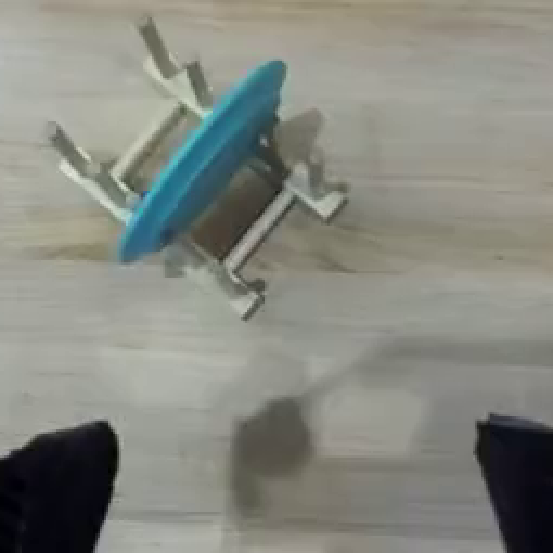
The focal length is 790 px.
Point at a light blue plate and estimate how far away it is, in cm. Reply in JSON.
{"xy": [217, 150], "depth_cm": 31.1}
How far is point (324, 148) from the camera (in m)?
0.422
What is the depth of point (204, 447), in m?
0.416
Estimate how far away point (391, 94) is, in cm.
42.2
